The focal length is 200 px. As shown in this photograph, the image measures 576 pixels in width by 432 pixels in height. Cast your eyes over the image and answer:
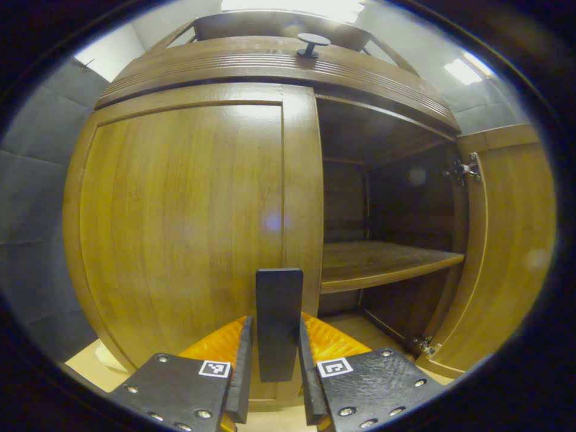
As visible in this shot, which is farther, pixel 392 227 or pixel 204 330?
pixel 392 227

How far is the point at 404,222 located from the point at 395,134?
22.1 cm

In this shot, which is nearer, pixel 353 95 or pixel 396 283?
pixel 353 95

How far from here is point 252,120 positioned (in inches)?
5.78

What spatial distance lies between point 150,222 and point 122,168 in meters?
0.07

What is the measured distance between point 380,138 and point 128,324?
477mm

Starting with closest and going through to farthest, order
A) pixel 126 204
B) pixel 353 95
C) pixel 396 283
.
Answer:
pixel 126 204 → pixel 353 95 → pixel 396 283

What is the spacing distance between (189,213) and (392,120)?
29.2 cm

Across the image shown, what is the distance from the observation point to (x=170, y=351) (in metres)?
0.12

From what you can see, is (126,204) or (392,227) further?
(392,227)

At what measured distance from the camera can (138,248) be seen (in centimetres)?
12.2

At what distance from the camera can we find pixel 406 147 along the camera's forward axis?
0.32 metres

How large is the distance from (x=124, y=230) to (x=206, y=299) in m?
0.10

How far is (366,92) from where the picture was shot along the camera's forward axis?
0.17 metres

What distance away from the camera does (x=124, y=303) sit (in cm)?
11.4

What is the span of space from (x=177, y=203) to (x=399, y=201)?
445 millimetres

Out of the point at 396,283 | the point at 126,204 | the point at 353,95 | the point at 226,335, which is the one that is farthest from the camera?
the point at 396,283

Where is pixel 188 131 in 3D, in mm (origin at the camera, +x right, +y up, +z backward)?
(-83, 84, -134)

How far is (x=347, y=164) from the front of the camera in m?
0.54

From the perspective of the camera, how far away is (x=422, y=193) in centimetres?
32.5

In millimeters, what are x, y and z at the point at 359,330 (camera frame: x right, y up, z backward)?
(207, -350, -414)

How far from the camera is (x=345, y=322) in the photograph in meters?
0.47

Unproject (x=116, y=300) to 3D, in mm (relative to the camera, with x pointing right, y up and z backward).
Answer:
(-162, -94, -112)
